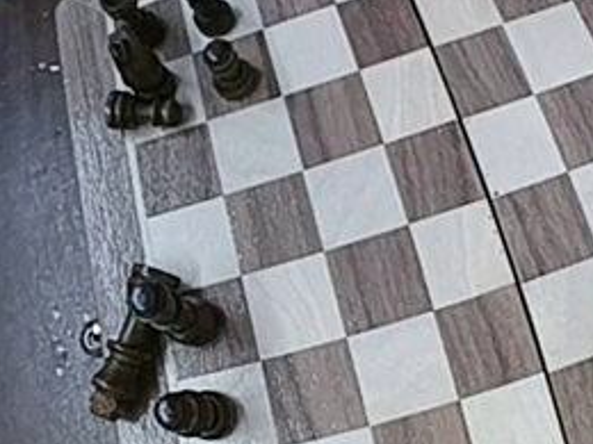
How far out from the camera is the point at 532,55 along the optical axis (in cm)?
26.8

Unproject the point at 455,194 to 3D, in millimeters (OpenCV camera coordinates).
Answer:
(54, -8, 260)

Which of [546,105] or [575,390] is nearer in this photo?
[575,390]

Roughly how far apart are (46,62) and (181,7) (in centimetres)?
7.9

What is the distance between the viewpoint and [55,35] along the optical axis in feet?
1.124

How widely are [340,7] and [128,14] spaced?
8.1cm

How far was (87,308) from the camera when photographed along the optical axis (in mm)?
301

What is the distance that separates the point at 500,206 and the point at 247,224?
87 mm

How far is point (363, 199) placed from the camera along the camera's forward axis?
0.266 metres

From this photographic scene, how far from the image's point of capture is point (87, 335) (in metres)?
0.297

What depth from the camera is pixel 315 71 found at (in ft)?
0.930

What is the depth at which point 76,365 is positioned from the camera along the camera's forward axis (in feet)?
0.967

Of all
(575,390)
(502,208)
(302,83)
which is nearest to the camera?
(575,390)

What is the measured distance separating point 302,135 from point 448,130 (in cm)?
5.2

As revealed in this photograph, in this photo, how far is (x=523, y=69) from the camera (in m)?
0.268

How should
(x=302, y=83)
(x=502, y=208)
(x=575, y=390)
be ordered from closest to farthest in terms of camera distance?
(x=575, y=390)
(x=502, y=208)
(x=302, y=83)

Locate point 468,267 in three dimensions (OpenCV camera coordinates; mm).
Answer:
(57, 16, 253)

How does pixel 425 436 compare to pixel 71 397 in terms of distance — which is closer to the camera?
pixel 425 436

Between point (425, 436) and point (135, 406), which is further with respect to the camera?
point (135, 406)

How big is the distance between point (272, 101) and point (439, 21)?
69mm

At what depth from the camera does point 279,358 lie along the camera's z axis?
0.842ft

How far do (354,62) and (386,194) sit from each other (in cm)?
5.2

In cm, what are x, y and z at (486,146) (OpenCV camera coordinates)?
(6.6, -2.5, 26.3)
